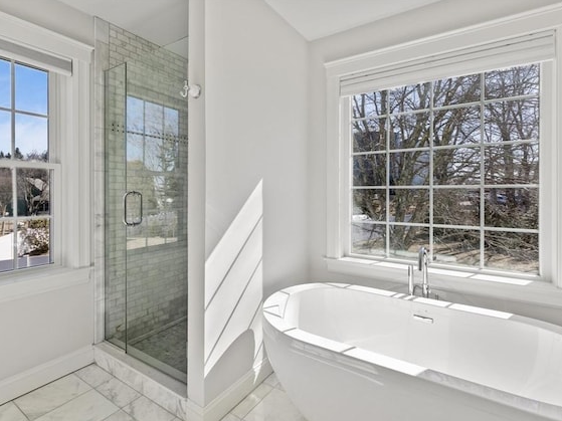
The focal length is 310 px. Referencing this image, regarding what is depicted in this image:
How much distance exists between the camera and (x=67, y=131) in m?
2.25

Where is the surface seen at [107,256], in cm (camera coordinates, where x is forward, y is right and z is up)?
(244, -138, -37)

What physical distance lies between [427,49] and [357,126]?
709mm

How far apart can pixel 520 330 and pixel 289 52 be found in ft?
7.67

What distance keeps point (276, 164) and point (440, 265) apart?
1.39 m

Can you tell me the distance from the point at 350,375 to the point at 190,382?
98 centimetres

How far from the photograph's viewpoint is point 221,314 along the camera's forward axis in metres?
1.84

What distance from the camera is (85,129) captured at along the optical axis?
232 centimetres

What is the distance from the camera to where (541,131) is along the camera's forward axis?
197 cm

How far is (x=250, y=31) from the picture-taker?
6.67ft

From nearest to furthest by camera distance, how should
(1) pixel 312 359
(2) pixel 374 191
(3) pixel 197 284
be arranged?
(1) pixel 312 359
(3) pixel 197 284
(2) pixel 374 191

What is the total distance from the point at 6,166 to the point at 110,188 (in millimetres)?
637

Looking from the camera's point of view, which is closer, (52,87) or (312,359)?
(312,359)

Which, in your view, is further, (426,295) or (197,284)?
(426,295)

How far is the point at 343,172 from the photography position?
2.65 meters

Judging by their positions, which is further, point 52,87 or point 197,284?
point 52,87

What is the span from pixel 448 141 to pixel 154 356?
2.58 meters

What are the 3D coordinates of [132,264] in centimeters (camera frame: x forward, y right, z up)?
(242, -117, -43)

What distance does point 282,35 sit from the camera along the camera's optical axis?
234 centimetres

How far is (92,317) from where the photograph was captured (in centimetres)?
237

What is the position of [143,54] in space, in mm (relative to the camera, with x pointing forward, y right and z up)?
(2598, -1162, 1313)

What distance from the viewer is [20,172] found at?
206 cm

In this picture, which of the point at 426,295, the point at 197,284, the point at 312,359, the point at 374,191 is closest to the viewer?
the point at 312,359
